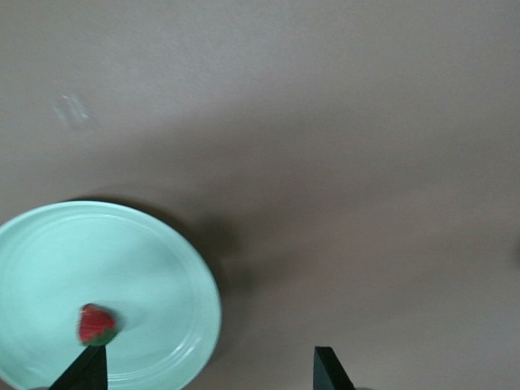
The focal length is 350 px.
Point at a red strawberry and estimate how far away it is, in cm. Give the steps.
Pixel: (97, 330)
Opposite edges: (80, 324), (116, 324)
Size in the image = 116 - 80 = 36 px
Physical size: about 2.8 cm
Distance from the camera = focal length * physical size / size in the image = 350 * 2.8 / 36 = 27.2 cm
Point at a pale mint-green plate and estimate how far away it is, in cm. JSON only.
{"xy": [62, 257], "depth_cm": 28.5}
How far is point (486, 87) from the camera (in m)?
0.271
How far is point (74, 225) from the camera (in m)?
0.275
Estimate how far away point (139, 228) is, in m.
0.278
